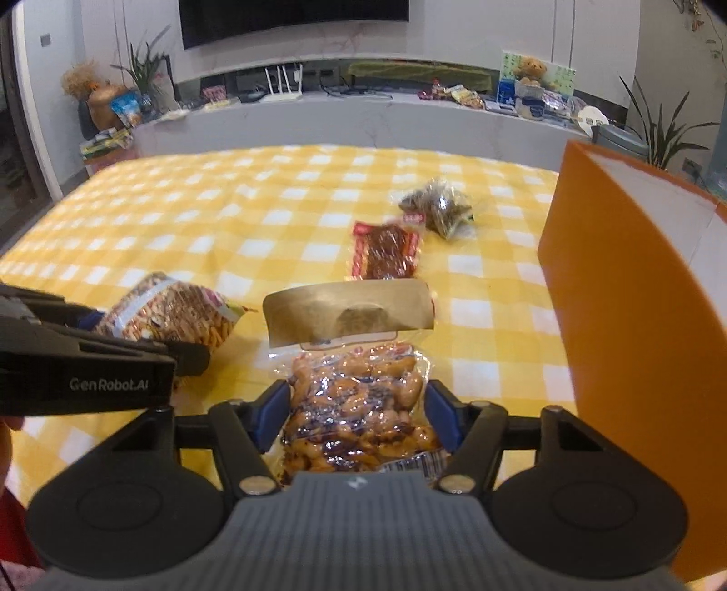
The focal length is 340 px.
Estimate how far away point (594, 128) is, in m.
1.06
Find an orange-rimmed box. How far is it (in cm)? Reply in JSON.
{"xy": [632, 253], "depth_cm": 13.4}
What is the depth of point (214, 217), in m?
0.36
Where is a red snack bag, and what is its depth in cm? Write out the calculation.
Location: (387, 249)
Edge pixels: (354, 245), (420, 246)
Apparent size = √((420 - 354)² + (246 - 245)²) = 66 px
Actual size ≈ 5.6 cm
Distance from the camera = focal length · actual size / apparent size = 340 · 5.6 / 66 = 28.8 cm
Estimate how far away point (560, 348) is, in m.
0.21
